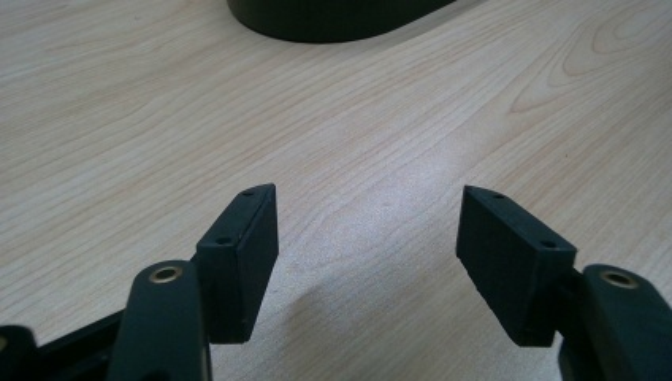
**Which one's further back, pixel <620, 178> or pixel <553, 356>?**
pixel <620, 178>

**Depth estimate for pixel <76, 129>, please. I need it in centimetres. Leave out the unit.**
17.6

**Guess how far pixel <129, 65> is from the lens. I need it in centimetres. Leave out the unit.**
20.7

**Measure pixel <76, 129> to pixel <620, 178>, straight line. I need it in centimetres. Leave out the unit.**
25.6

**Any idea how far pixel <528, 335> is from pixel <129, 65>? I need it in centimetres. Leave out the unit.**
23.9

